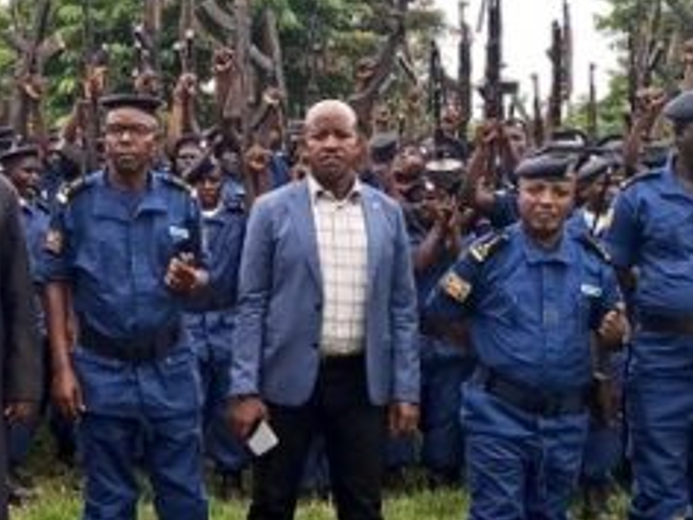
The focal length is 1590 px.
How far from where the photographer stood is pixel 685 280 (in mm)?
5701

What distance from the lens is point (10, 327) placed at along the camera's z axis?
5.52 meters

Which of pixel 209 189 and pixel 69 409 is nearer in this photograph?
pixel 69 409

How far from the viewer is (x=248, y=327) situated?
218 inches

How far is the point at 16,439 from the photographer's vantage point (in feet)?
24.3

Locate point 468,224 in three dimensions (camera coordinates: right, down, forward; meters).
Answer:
(0.59, -0.17, 7.91)

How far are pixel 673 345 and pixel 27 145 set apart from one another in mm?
4722

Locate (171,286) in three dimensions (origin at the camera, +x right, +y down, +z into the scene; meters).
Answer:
(-0.62, 0.09, 5.60)

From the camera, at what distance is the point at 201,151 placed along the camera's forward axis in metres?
9.32

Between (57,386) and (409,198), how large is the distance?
147 inches

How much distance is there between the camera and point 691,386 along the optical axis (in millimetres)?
5715

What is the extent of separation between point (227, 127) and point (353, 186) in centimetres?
477

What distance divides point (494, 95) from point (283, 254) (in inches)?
173

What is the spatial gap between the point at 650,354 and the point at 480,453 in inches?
29.4

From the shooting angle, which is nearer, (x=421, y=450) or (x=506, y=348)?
(x=506, y=348)

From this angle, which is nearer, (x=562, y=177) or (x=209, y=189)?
(x=562, y=177)

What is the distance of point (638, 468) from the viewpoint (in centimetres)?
584

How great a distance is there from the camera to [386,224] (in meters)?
5.63

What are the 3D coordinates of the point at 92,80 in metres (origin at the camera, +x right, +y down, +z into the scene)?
(-1.61, -1.13, 9.97)

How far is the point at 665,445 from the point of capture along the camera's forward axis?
5.75m

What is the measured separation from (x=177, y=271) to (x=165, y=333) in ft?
0.84
